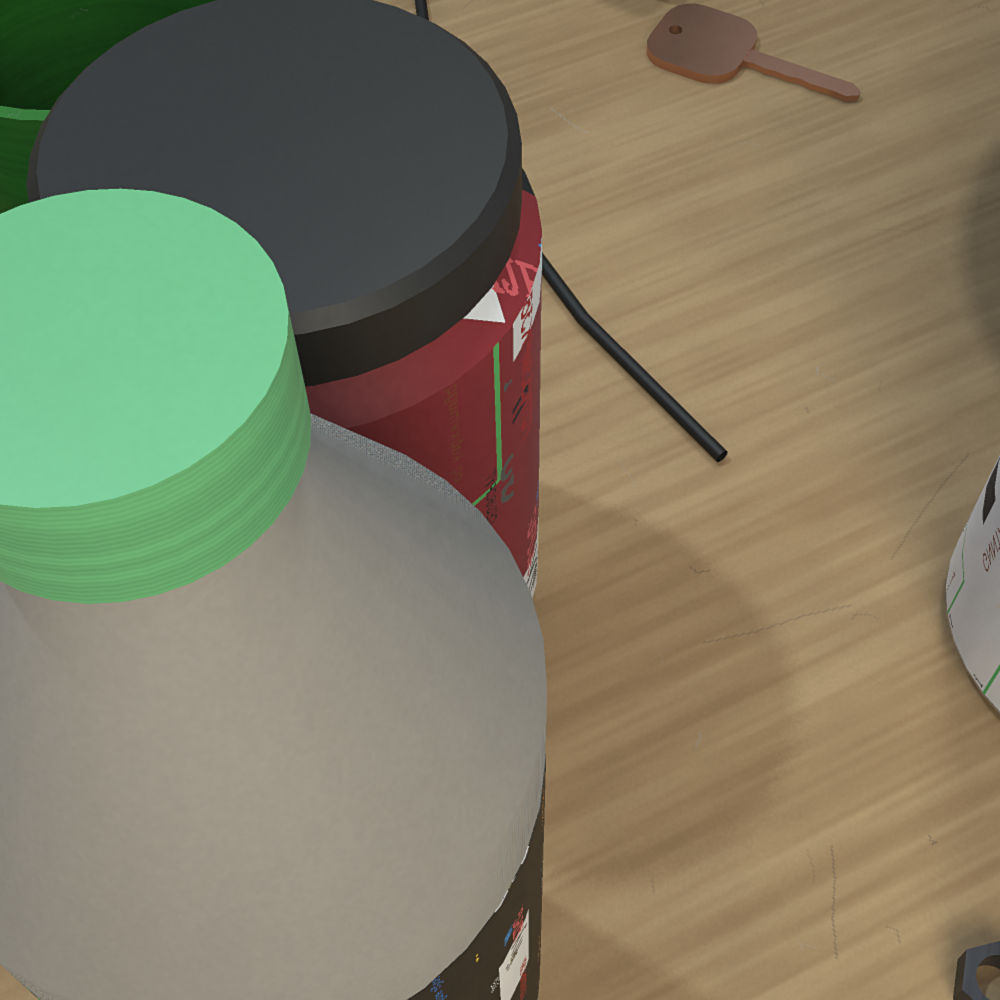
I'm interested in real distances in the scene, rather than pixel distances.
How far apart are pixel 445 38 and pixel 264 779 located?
0.134m

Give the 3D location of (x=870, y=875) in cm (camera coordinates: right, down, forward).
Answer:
(7.1, 7.2, 26.6)

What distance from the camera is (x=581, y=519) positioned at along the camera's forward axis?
0.311 metres

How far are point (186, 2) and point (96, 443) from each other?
0.255 metres

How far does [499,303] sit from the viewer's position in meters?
0.206

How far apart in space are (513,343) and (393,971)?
0.103 m

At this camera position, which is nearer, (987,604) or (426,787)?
(426,787)

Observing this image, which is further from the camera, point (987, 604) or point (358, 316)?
point (987, 604)

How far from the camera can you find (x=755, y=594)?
30.0 cm

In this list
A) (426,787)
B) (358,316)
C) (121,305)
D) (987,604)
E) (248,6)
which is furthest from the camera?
(987,604)

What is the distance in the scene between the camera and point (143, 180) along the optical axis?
0.646ft

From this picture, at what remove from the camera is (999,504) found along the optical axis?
0.259 m

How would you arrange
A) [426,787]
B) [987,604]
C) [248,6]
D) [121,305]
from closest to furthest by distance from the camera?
1. [121,305]
2. [426,787]
3. [248,6]
4. [987,604]

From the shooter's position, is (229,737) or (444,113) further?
(444,113)

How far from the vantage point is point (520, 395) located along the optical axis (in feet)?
0.740

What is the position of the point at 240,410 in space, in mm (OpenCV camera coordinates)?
(-18, -6, 97)

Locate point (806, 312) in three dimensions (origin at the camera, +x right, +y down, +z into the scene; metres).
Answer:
(0.076, -0.046, 0.344)

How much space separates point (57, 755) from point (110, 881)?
1.3cm

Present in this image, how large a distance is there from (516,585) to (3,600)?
0.183 feet

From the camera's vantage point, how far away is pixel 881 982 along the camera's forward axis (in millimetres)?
255

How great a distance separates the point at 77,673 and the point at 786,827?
0.619 ft

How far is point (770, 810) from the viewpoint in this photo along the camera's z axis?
0.273m

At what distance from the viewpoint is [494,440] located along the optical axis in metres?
0.223
